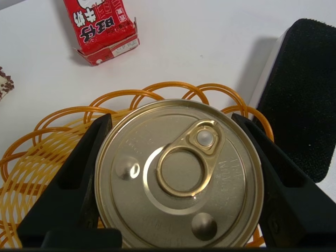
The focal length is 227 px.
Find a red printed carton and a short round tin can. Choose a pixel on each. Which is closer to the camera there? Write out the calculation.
Red printed carton: pixel (101, 29), depth ≈ 19.3 cm
Short round tin can: pixel (178, 171), depth ≈ 8.5 cm
Compare the depths: 8.5 < 19.3
Closer to the camera: short round tin can
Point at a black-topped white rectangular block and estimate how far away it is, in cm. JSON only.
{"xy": [308, 94], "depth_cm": 16.8}
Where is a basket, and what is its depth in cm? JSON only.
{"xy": [33, 154], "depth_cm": 15.4}
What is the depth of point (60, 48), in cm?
22.4
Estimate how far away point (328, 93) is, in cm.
16.8
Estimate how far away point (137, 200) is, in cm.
8.1
